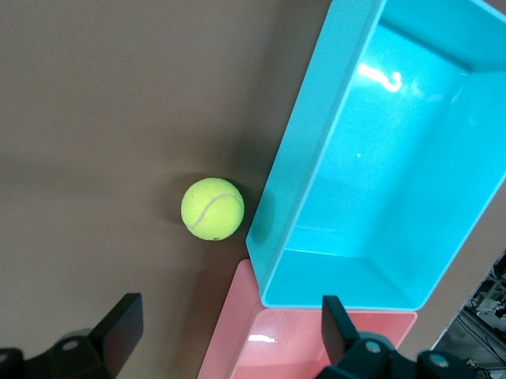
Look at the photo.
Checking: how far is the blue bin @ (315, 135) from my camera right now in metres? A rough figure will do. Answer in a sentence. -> It's 0.27 m away.
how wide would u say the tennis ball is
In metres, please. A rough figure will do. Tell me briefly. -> Close to 0.07 m.
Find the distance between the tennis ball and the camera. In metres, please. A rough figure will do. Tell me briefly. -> Around 0.30 m.
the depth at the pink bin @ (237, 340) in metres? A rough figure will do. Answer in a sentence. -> Its depth is about 0.35 m.
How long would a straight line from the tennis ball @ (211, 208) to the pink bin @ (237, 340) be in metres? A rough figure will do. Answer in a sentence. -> It comes to 0.17 m.
